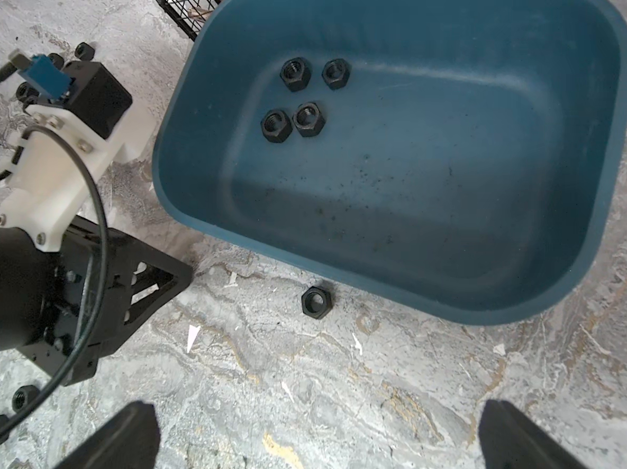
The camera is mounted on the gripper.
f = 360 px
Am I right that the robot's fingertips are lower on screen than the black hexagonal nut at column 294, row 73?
Yes.
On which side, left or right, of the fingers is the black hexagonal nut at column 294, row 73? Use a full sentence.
To center on the black hexagonal nut at column 294, row 73, the arm must translate left.
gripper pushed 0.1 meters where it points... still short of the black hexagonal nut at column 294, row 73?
Yes
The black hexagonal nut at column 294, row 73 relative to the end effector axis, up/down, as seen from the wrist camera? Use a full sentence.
The up/down offset of the black hexagonal nut at column 294, row 73 from the tool axis, in the gripper's own frame, is 0.057 meters up.
